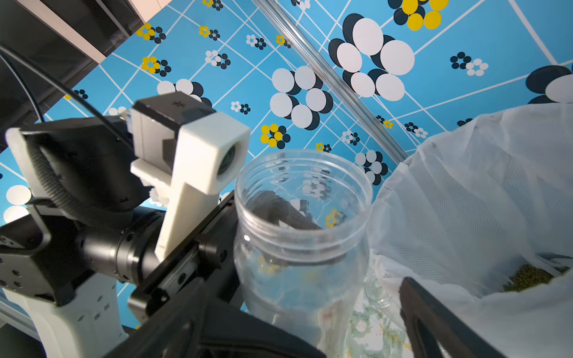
If you want to line up with the plastic bag located at (x=472, y=209), is it a left or a right move?
Answer:
It's right for the plastic bag located at (x=472, y=209).
How far forward must the end effector still travel before its fingertips draw even with the plastic bag located at (x=472, y=209)?
Answer:
Approx. 203 millimeters.
